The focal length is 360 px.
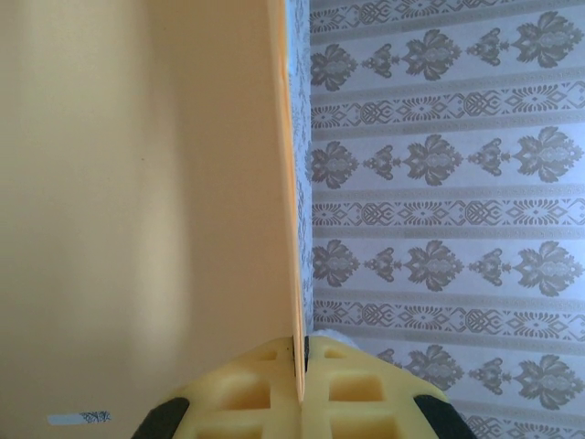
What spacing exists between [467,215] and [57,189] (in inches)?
18.41

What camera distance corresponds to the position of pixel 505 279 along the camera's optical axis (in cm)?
45.4

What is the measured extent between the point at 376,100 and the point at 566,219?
0.930ft

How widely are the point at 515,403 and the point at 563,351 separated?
89 mm

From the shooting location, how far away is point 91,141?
103 millimetres

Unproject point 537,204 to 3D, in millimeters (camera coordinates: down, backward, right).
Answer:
(-19, -443, 303)

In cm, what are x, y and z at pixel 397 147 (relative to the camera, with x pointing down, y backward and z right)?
(-9.8, -49.1, 14.0)

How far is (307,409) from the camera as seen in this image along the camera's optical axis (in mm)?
61

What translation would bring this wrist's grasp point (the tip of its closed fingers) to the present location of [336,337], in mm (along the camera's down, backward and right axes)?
(89, -283, 43)

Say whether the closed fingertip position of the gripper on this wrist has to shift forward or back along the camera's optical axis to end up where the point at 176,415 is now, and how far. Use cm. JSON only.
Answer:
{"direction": "back", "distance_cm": 3.5}

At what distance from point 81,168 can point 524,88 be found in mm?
513

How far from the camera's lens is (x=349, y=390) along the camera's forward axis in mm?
72

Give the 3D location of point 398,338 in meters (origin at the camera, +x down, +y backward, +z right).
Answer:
(0.166, -0.493, 0.143)

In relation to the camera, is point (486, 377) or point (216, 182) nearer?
point (216, 182)

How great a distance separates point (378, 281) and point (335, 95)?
272 millimetres

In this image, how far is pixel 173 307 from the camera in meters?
0.113

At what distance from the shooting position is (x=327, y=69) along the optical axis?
0.517 m

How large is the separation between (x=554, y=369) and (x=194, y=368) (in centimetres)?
50.0

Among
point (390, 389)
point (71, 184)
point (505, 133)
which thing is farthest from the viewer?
point (505, 133)

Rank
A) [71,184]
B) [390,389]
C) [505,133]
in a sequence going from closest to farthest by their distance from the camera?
[390,389] → [71,184] → [505,133]

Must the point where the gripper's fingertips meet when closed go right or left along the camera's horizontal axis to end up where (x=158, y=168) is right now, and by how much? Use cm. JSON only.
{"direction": "left", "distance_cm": 4.2}

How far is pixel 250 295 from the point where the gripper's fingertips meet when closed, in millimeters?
25

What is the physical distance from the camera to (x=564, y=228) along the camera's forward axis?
1.427 ft

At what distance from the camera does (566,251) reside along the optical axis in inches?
17.12

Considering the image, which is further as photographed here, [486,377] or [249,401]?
[486,377]

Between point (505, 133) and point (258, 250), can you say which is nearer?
point (258, 250)

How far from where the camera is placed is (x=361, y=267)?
0.506 meters
